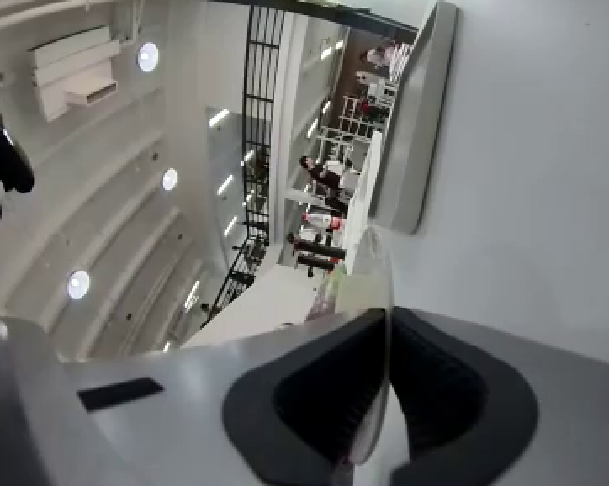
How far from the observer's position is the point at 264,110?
16.693 ft

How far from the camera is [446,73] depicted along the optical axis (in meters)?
0.247

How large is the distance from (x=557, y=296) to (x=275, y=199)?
6554mm

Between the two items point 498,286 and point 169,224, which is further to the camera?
point 169,224

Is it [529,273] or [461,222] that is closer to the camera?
[529,273]

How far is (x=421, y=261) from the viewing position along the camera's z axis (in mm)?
247

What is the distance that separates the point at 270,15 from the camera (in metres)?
3.679

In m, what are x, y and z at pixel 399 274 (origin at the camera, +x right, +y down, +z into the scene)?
(0.121, 0.045, 0.322)

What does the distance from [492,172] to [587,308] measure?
0.112 meters

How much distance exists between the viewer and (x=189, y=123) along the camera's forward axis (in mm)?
5204

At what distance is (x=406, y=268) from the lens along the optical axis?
0.294m

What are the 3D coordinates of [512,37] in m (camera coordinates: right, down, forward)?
(0.147, -0.152, 0.107)

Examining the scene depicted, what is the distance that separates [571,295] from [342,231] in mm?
1121

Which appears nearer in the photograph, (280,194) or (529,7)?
(529,7)

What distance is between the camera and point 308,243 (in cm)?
101.6

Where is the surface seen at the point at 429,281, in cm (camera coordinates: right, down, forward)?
(11.1, 3.9, 21.7)

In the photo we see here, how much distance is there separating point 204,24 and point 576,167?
592.8 cm

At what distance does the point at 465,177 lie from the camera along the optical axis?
173mm

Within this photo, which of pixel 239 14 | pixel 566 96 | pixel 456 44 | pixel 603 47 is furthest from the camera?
pixel 239 14

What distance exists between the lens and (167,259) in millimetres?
6615

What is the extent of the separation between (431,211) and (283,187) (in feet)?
20.071

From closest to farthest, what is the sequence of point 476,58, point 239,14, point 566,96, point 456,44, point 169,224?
point 566,96 → point 476,58 → point 456,44 → point 239,14 → point 169,224

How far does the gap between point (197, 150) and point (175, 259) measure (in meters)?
2.838
